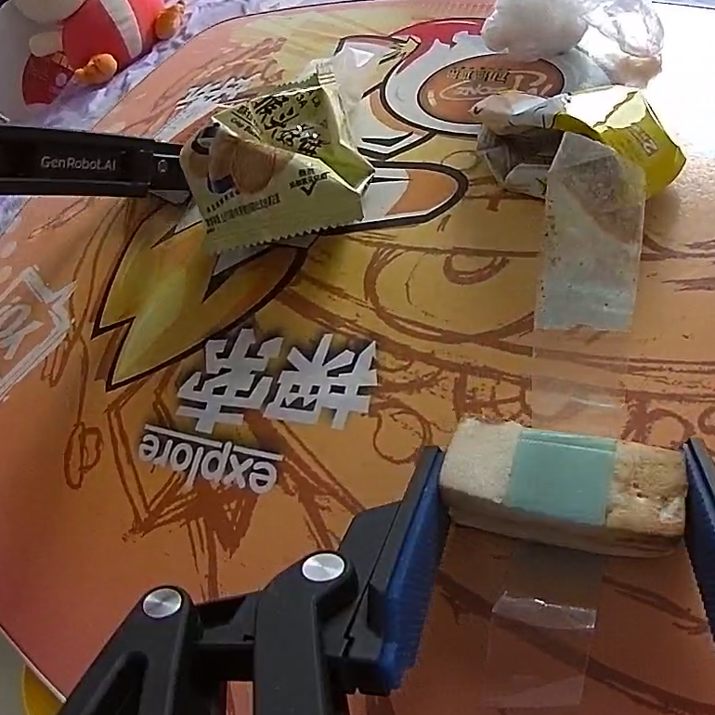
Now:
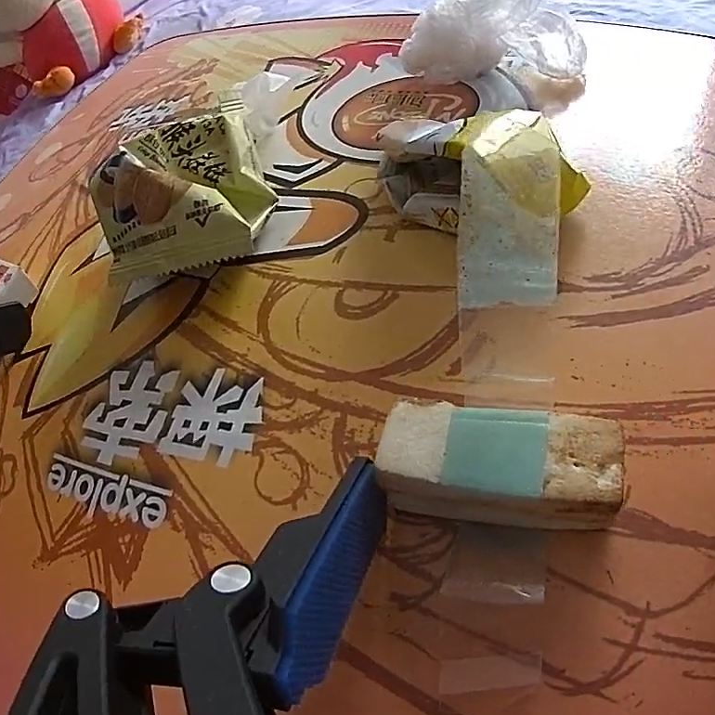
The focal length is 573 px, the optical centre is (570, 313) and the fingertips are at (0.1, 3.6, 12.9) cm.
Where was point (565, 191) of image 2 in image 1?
[666, 164]
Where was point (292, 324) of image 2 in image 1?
[402, 289]
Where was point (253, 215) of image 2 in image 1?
[356, 185]
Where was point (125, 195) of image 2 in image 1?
[222, 165]
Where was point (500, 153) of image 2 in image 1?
[606, 125]
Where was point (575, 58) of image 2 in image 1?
[653, 37]
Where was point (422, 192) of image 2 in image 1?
[524, 163]
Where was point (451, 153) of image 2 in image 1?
[560, 125]
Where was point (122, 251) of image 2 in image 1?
[216, 221]
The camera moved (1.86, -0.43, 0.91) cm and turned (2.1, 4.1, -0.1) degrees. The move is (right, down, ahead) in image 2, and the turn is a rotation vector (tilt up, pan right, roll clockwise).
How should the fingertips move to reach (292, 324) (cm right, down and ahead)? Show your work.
In image 1: (402, 289)
Lens distortion: too large to triangulate
Estimated depth ≈ 15.0 cm
Right of the camera ≈ -7.9 cm
Down from the camera ≈ 0.3 cm
Offset = (right, down, depth) − fingertips = (-7.9, 0.3, 15.0) − (0.1, 3.6, 12.9) = (-8.0, -3.3, 2.1) cm
Would closing now pinch that exact spot? no
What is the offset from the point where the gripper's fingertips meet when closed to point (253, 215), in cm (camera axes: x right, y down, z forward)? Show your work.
In image 1: (356, 185)
Lens distortion: too large to triangulate
Estimated depth ≈ 16.8 cm
Right of the camera ≈ -10.6 cm
Down from the camera ≈ -3.2 cm
Offset = (right, down, depth) − fingertips = (-10.6, -3.2, 16.8) − (0.1, 3.6, 12.9) = (-10.7, -6.8, 3.9) cm
Would closing now pinch that exact spot? no
